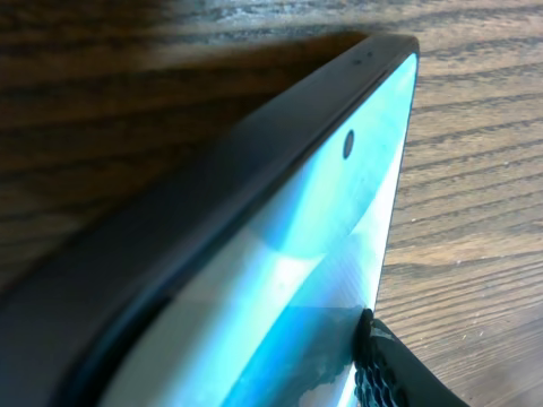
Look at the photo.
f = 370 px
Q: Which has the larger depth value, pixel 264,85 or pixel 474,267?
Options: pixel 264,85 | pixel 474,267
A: pixel 474,267
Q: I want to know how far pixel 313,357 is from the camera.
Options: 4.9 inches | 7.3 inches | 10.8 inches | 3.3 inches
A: 3.3 inches
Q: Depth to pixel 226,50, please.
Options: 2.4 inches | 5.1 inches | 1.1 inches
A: 2.4 inches
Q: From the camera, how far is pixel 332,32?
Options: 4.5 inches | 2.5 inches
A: 2.5 inches
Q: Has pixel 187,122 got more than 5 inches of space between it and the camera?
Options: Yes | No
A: No
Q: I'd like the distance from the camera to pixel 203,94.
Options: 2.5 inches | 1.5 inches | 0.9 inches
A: 2.5 inches
